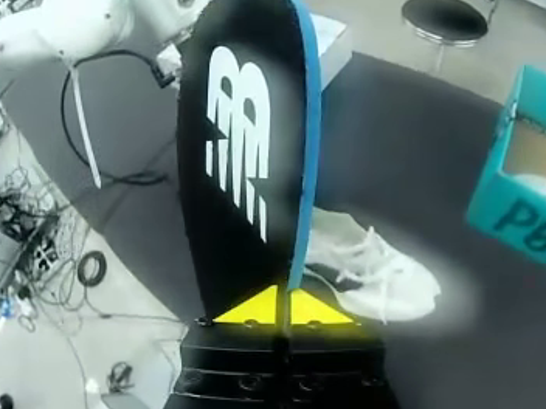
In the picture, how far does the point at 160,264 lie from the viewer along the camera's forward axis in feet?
1.90

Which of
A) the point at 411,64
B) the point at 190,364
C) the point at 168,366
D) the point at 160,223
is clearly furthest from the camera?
the point at 411,64

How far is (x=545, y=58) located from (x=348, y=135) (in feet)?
6.88

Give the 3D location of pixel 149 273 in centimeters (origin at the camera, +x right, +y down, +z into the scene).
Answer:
(-23.0, 13.2, 57.6)

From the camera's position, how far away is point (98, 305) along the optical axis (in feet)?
4.55

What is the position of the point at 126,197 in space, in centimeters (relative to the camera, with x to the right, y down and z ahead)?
(-31.8, -0.9, 66.4)

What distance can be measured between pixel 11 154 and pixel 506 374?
3.07 meters

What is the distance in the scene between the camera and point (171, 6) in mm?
260

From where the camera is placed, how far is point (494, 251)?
1.506 ft

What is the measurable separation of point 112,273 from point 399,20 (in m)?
2.36

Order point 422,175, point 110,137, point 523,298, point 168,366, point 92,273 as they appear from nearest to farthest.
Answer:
point 523,298 → point 422,175 → point 110,137 → point 168,366 → point 92,273

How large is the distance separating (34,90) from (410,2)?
1620mm

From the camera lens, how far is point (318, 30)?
64.1 cm

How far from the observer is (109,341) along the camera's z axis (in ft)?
4.26

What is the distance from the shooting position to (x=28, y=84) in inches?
42.14

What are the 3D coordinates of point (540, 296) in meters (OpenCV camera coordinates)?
(0.445, 0.173, 0.401)

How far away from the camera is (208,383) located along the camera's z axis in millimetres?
76

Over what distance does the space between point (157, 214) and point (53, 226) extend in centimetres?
147.4

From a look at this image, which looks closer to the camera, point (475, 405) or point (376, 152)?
point (475, 405)

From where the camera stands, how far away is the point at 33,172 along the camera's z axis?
6.015ft

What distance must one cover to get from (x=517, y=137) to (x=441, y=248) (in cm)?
30.3

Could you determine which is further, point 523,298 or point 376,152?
point 376,152

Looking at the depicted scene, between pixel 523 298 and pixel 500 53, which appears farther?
pixel 500 53
